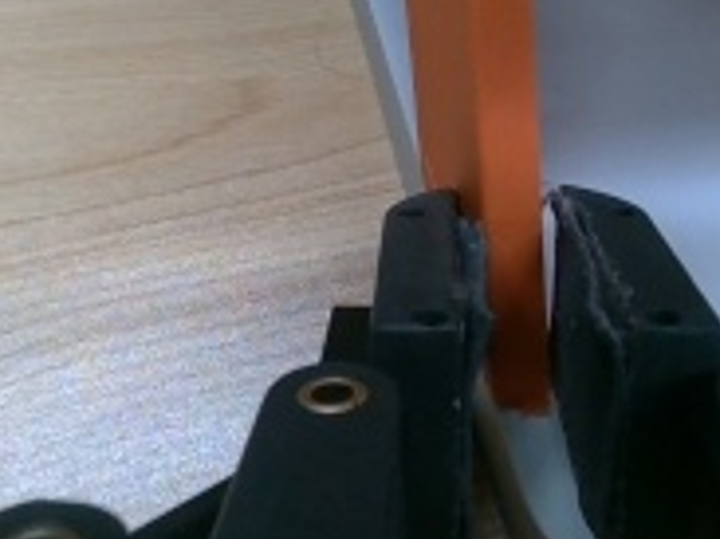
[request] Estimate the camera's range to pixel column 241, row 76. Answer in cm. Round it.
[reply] 15 cm.
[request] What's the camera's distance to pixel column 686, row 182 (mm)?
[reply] 117 mm.
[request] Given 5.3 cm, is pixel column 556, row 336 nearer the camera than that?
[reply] No.
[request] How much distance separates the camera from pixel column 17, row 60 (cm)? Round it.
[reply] 15 cm.
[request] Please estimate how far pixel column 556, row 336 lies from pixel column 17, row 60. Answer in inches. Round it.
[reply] 4 in.
